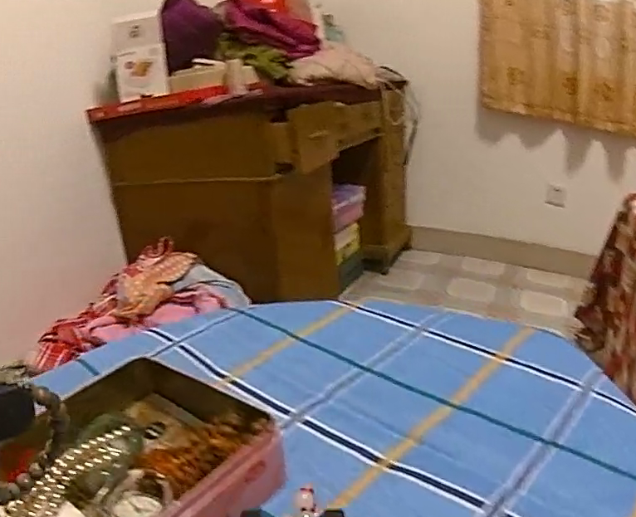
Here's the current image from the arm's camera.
In terms of depth, which comes first from the camera: pixel (57,55) or pixel (460,513)?
Answer:
pixel (460,513)
Range to pixel (419,153) in m? Digits only.
Answer:
2.23
How far is pixel (404,161) from where the picture was taken in m? Digits only.
Answer:
2.21
Pixel (173,495) to pixel (419,153), how far in m? Digits only.
Answer:
2.13
